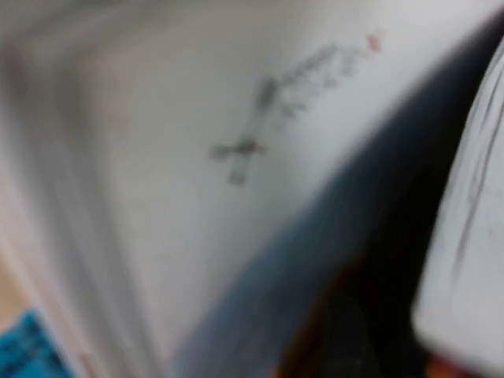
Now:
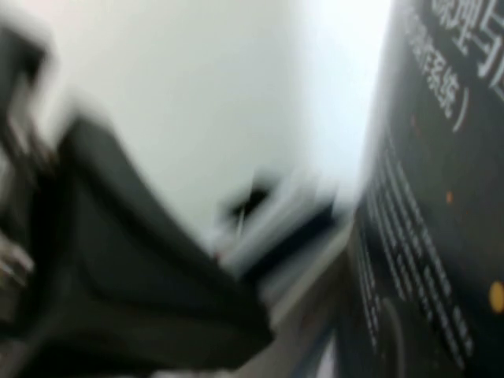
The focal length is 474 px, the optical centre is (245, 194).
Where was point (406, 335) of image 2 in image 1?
on the gripper
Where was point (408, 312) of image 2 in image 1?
on the gripper
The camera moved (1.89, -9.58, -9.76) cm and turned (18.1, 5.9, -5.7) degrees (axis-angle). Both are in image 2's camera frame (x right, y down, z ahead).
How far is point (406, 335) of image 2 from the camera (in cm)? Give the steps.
In image 1: it moves with the camera, so can't triangulate
Estimated depth ~ 9.0 cm
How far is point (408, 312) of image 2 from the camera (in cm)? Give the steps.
In image 1: it moves with the camera, so can't triangulate
Estimated depth ~ 10.0 cm
